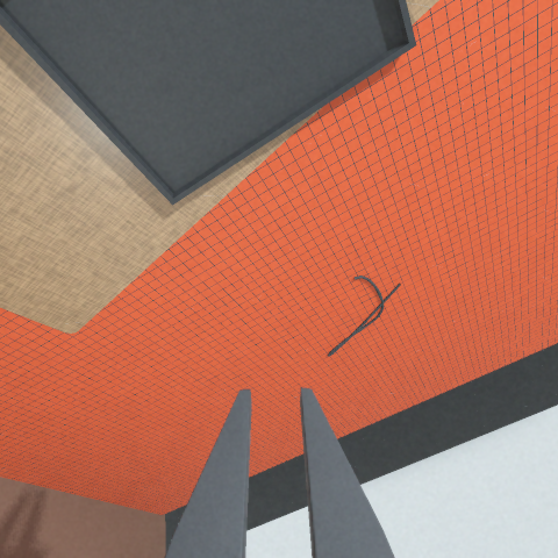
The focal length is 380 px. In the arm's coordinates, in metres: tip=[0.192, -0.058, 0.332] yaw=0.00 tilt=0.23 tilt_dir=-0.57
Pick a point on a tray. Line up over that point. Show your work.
Tray: at (204, 70)
Where the gripper would land: (203, 92)
Gap right in the picture ≈ 0.002 m
Gap up in the picture ≈ 0.017 m
Picture right, in the arm's axes = (cos(yaw), sin(yaw)) = (cos(0.00), sin(0.00)) = (1.000, 0.000)
Picture up, in the arm's axes = (-sin(yaw), cos(yaw)) = (0.000, 1.000)
Move = gap right × picture right + gap up × picture up = 0.002 × (1.000, 0.000) + 0.017 × (0.000, 1.000) = (0.002, 0.017) m
Goal = tip + move = (0.192, -0.058) + (0.002, 0.017) = (0.194, -0.041) m
Distance to move = √(0.002² + 0.017²) = 0.017 m
Lined up before the move (within 0.02 m)? 0.017 < 0.02, so yes
